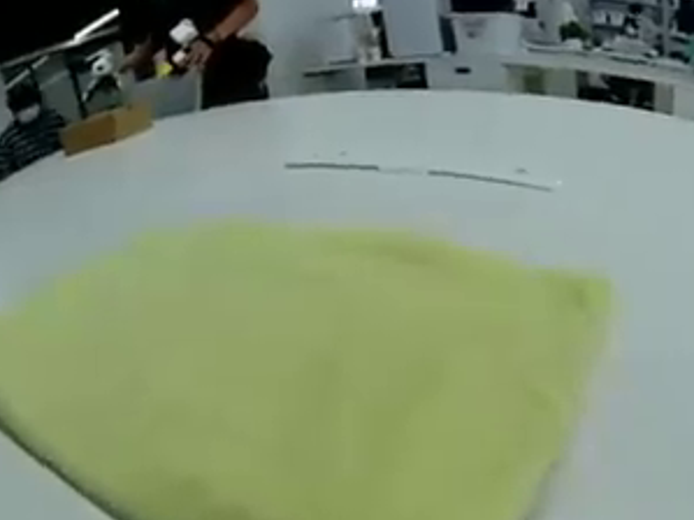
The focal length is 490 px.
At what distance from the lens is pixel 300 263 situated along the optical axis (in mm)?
289

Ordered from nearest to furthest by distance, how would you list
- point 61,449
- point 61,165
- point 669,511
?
1. point 669,511
2. point 61,449
3. point 61,165

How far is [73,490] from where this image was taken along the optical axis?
15.4 cm

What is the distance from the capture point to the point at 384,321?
0.705 ft

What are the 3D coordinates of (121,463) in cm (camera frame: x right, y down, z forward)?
(-8.5, 7.3, 15.9)

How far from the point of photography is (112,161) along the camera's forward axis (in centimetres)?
91.8

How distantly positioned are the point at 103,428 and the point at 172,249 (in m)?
0.187

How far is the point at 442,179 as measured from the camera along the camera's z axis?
43.5 centimetres

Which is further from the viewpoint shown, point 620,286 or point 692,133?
point 692,133

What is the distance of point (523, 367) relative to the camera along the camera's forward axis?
174 millimetres

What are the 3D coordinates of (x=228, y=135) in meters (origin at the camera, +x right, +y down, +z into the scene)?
(-0.204, -0.229, 0.845)

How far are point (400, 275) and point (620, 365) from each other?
119mm

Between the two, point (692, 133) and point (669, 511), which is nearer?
point (669, 511)

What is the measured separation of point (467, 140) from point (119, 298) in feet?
1.412

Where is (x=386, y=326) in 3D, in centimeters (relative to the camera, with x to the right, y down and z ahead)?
(1.7, 2.8, 21.1)

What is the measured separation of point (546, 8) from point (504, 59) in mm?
3621

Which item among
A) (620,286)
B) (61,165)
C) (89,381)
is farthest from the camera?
(61,165)

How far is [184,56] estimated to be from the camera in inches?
58.17

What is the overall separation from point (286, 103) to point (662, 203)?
3.093ft

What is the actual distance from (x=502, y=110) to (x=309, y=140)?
0.319 metres

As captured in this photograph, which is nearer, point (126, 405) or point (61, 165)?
point (126, 405)

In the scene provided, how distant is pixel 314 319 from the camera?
0.226 meters

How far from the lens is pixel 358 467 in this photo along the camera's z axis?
0.458 feet
